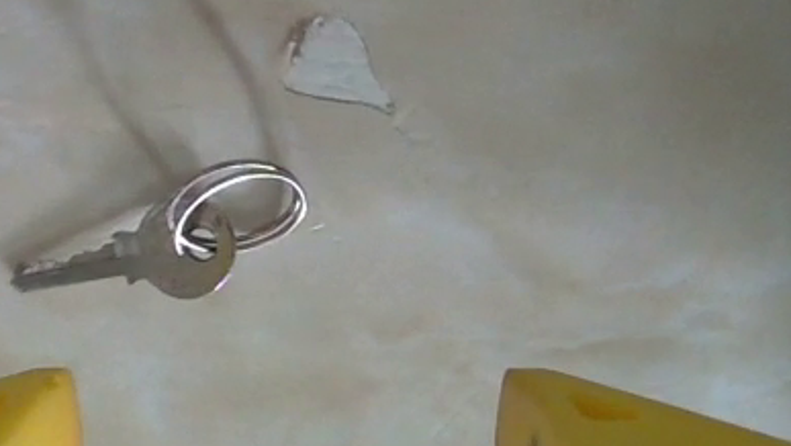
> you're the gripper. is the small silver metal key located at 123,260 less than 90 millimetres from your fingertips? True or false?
true
